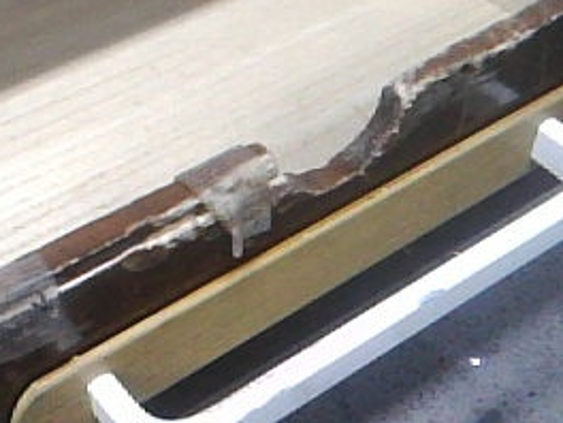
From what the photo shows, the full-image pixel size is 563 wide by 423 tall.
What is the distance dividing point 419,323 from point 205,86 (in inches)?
6.14

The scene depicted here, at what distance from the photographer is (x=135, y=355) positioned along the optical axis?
0.818ft

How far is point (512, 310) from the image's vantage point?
46.1 cm

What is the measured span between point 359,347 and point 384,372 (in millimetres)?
186

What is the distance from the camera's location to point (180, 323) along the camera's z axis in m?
0.253

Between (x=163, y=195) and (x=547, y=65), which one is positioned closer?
(x=163, y=195)

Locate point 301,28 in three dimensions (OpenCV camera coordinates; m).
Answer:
(0.008, -0.071, 0.416)

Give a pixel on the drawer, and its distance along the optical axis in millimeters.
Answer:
[86,48], 408 millimeters

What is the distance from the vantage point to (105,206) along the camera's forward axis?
0.347 m

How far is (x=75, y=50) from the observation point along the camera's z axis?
0.407 meters

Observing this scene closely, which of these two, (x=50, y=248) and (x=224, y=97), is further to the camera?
(x=224, y=97)

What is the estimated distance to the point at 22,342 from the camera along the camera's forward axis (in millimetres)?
227

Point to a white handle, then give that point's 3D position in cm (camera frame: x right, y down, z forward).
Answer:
(404,312), at (3.1, 2.6, 26.6)

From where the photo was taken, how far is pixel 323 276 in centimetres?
28.3

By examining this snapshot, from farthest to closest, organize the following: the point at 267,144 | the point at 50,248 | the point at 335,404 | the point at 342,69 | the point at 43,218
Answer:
the point at 335,404 → the point at 342,69 → the point at 267,144 → the point at 43,218 → the point at 50,248

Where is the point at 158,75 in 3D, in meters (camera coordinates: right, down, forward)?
(-0.046, -0.051, 0.397)

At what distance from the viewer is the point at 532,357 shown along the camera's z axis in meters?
0.441

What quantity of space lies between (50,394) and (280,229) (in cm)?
7.0

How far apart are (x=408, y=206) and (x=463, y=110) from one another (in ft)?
0.098
